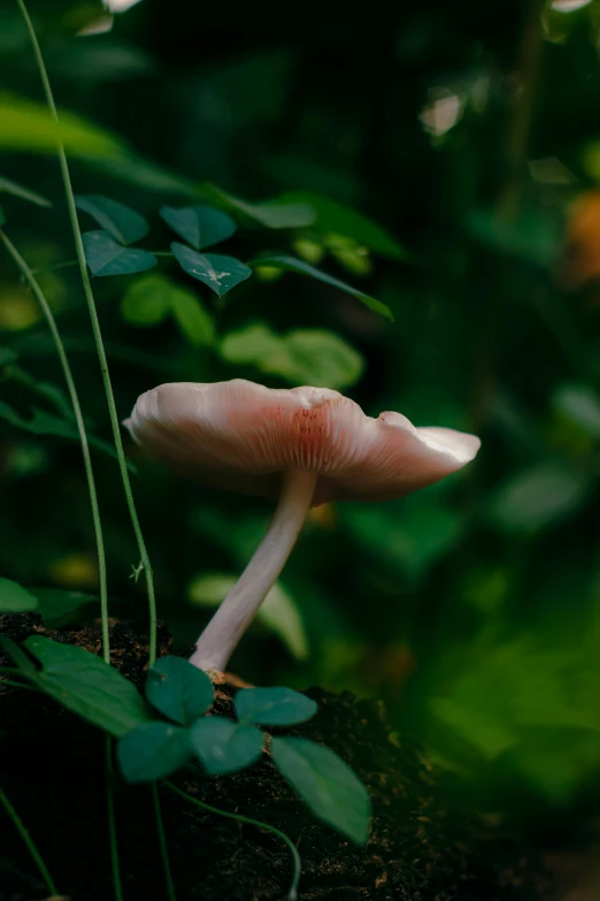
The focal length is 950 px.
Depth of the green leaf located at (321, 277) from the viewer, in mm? The green leaf located at (321, 277) appears at a camera distance of 219 mm.
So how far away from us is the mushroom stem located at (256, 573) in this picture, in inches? The z-distance from the camera to the mushroom stem located at (256, 573) is 9.3 in.
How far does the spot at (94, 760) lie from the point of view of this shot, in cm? The distance between the lens and the spot at (94, 760) is 20.1 cm.
